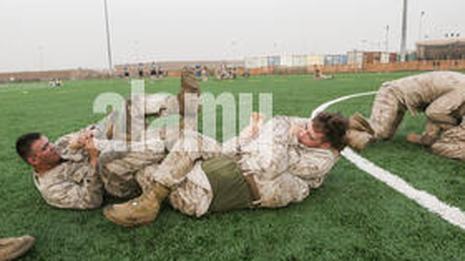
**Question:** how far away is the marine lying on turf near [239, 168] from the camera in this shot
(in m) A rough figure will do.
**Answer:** About 1.8m.

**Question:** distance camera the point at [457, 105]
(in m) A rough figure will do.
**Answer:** About 2.7m.

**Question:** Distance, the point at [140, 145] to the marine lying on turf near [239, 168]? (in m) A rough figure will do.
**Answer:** About 0.5m.

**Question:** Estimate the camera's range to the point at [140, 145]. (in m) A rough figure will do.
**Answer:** About 1.9m.

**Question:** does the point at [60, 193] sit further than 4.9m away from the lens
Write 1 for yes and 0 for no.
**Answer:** 0

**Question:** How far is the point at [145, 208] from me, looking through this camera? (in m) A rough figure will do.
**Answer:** About 1.8m.

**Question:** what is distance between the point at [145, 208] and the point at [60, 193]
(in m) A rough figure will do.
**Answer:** About 0.5m.

